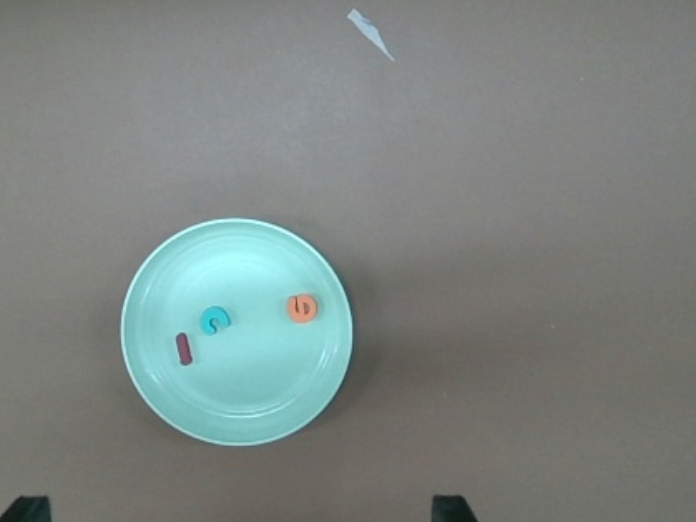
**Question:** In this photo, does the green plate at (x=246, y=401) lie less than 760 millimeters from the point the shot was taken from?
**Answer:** yes

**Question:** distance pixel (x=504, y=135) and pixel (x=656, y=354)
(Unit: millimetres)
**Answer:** approximately 238 millimeters

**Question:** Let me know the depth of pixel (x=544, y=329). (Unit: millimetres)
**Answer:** approximately 587 millimeters

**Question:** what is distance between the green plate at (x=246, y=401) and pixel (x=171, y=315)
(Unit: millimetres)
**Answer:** approximately 102 millimeters

